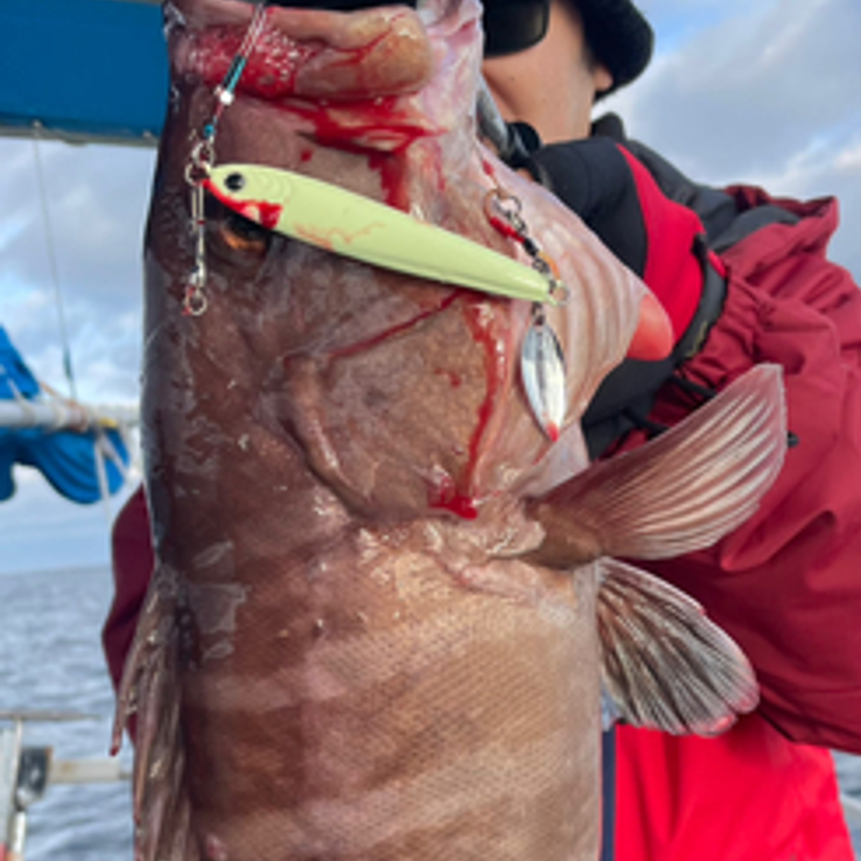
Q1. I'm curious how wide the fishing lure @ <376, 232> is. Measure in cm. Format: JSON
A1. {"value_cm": 2.3}

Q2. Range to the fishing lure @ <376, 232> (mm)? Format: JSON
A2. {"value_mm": 512}

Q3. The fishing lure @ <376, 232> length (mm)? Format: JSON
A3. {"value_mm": 144}

